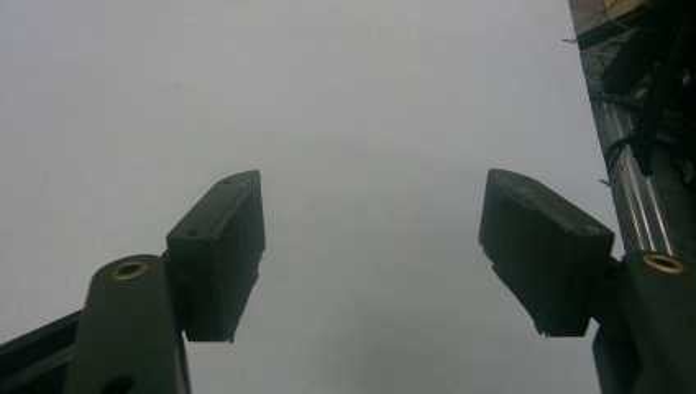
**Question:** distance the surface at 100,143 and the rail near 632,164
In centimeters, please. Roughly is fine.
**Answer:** 118

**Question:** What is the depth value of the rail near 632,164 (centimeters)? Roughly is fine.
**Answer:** 95

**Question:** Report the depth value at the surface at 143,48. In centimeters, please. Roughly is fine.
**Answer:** 24

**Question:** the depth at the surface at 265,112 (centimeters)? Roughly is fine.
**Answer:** 21

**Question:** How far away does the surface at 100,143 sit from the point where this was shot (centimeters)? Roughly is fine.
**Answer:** 20

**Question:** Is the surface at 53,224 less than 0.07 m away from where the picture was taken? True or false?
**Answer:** False

